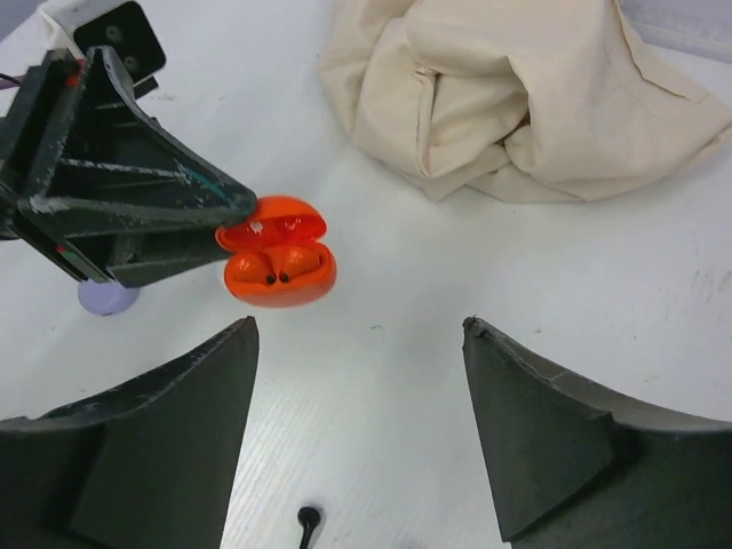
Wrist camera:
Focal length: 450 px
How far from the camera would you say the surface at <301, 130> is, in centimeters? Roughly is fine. about 45 cm
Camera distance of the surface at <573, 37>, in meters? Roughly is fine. about 0.30 m
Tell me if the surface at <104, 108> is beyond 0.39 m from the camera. no
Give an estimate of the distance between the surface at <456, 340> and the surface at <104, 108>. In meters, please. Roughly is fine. about 0.27 m
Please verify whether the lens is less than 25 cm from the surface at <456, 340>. no
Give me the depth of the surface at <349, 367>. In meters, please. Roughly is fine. about 0.35 m
